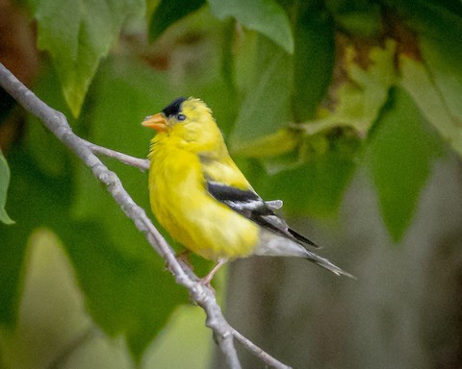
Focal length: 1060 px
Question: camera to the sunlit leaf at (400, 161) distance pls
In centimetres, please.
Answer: 58.2 centimetres

